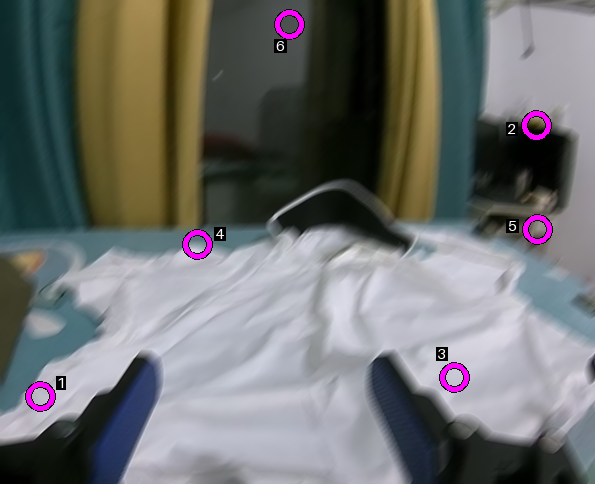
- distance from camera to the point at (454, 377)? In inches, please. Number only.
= 10.6
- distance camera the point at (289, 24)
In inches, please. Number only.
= 42.2
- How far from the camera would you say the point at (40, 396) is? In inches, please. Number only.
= 7.3
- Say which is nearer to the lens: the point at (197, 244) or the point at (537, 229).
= point at (197, 244)
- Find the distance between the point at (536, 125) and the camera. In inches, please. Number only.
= 56.0
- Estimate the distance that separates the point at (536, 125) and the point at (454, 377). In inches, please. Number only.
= 71.0
